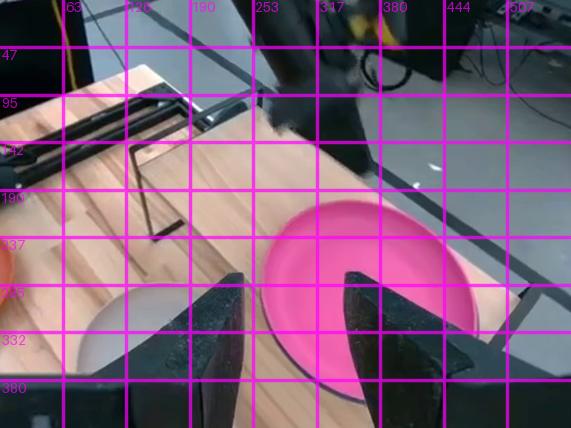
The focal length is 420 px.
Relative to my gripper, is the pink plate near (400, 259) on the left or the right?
right
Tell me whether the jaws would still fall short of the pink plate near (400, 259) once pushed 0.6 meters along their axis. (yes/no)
No
